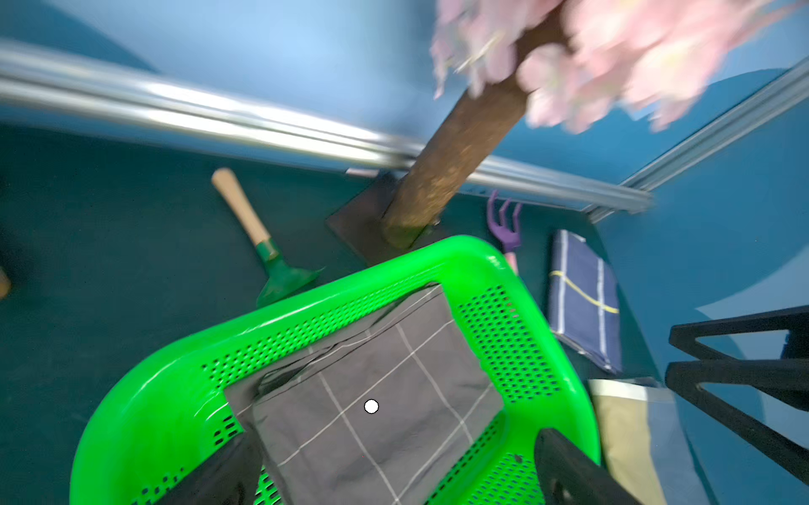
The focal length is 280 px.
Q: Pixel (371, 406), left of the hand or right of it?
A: Left.
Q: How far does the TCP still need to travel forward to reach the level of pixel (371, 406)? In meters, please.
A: 0.116 meters.
